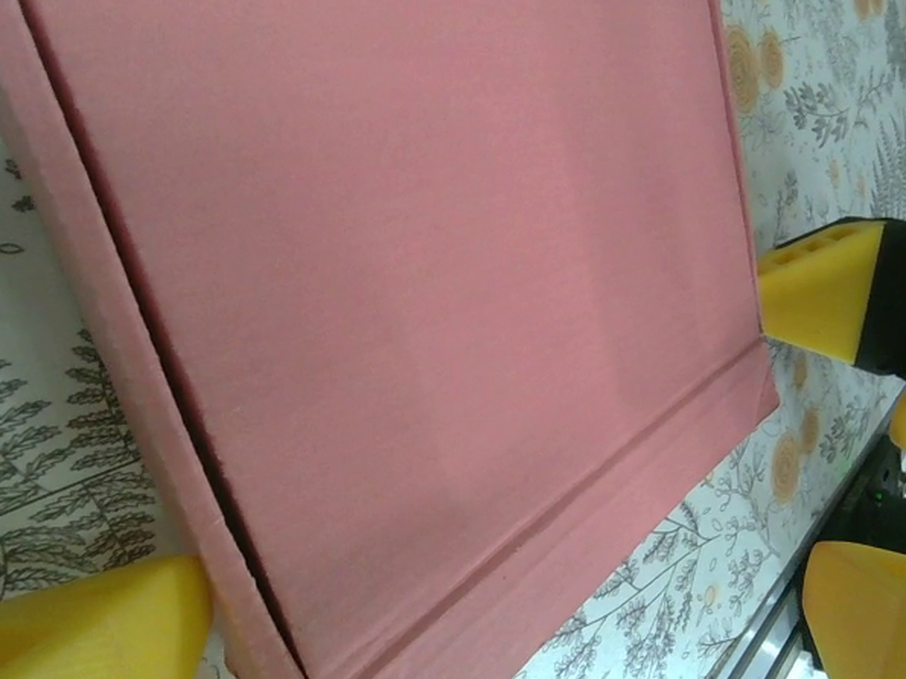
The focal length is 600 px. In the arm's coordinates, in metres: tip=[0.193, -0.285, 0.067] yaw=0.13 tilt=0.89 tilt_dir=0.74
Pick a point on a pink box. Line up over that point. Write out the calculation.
Pink box: pixel (407, 253)
Spot straight below the gripper: (397, 541)
Offset right in the picture ≈ 0.003 m
Offset up in the picture ≈ 0.057 m
Picture right, in the arm's axes = (cos(yaw), sin(yaw)) = (cos(0.13), sin(0.13)) = (0.992, 0.130)
Picture up, in the arm's axes = (-sin(yaw), cos(yaw)) = (-0.130, 0.992)
Move = offset right * picture right + offset up * picture up = 0.003 * (0.992, 0.130) + 0.057 * (-0.130, 0.992) = (-0.004, 0.057) m
Goal = tip + move = (0.193, -0.285) + (-0.004, 0.057) = (0.189, -0.228) m
Distance to move = sqrt((-0.004)^2 + 0.057^2) = 0.057 m
Lined up before the move (within 0.02 m)? 0.057 >= 0.02, so no
